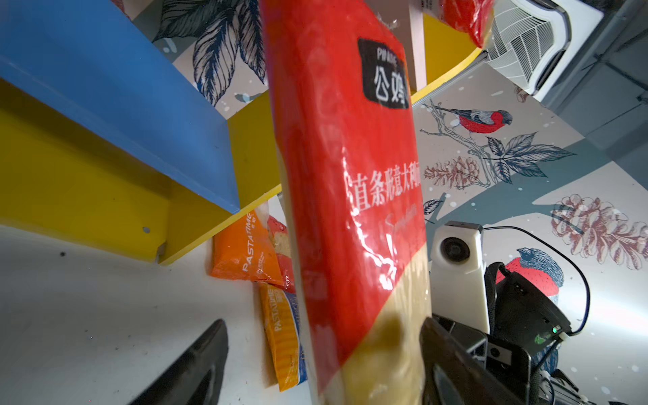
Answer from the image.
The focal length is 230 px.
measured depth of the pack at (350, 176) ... 7.8 cm
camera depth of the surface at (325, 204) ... 7.4 cm
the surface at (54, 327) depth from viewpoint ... 20.1 cm
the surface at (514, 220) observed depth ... 67.3 cm
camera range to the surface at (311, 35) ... 7.2 cm
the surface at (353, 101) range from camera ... 8.0 cm
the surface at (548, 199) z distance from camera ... 65.8 cm
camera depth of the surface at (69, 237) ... 23.6 cm
